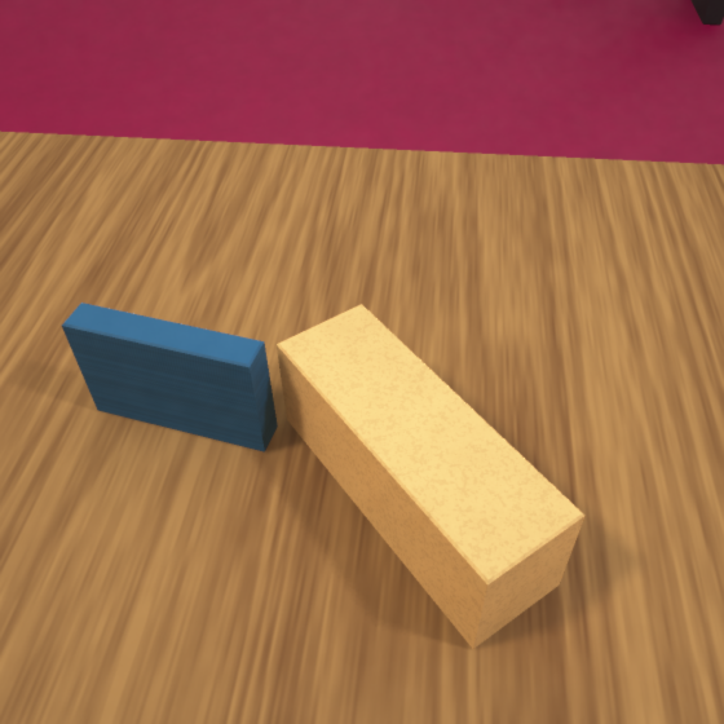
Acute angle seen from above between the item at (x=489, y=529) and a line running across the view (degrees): 55
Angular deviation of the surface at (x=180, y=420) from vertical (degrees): 0
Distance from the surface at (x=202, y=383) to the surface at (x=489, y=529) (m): 0.118
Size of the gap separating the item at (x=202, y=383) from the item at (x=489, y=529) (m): 0.005
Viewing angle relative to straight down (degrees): 44
